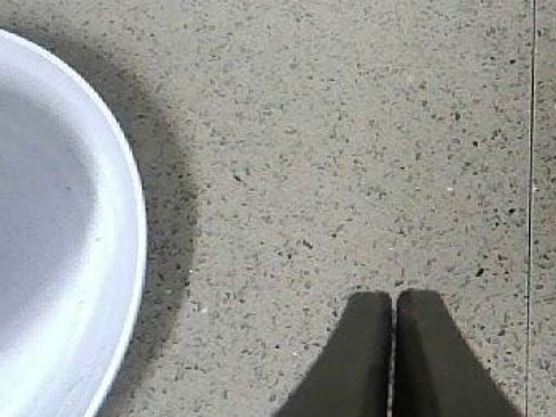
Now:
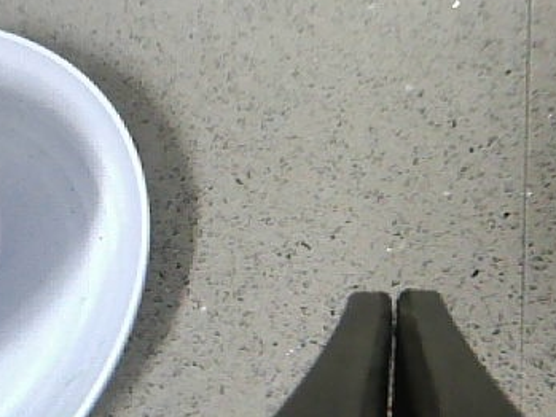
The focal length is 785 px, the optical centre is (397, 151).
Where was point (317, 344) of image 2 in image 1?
[319, 346]
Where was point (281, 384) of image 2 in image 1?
[284, 387]
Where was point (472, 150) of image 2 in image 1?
[476, 144]
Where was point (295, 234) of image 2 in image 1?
[296, 233]
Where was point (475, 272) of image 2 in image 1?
[480, 271]
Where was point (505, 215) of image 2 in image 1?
[510, 212]
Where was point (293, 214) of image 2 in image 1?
[294, 212]
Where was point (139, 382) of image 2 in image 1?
[141, 387]
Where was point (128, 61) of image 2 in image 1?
[122, 53]
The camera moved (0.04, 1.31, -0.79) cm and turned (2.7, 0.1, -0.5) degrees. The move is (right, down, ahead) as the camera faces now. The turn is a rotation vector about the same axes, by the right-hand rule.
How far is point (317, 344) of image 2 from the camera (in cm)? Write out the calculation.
In image 1: (319, 346)
Lens distortion: small
Without the rotation = (319, 346) rotated by (-2.7, -0.1, 0.5) degrees = (315, 385)
Parallax in y = 385 - 344 = 41 px
Pixels from centre = 385 - 151 = 234 px
Depth = (focal length * move down - pixels from centre * move ahead) / parallax = (785 * 1.31 - 234 * (-0.79)) / 41 = (1028.35 - (-184.86)) / 41 = 1213.21 / 41 = 29.6 cm
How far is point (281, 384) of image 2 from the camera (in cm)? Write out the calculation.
In image 1: (284, 387)
Lens distortion: small
Without the rotation = (284, 387) rotated by (-2.7, -0.1, 0.5) degrees = (279, 427)
Parallax in y = 427 - 384 = 43 px
Pixels from centre = 427 - 151 = 276 px
Depth = (focal length * move down - pixels from centre * move ahead) / parallax = (785 * 1.31 - 276 * (-0.79)) / 43 = (1028.35 - (-218.04)) / 43 = 1246.39 / 43 = 29.0 cm
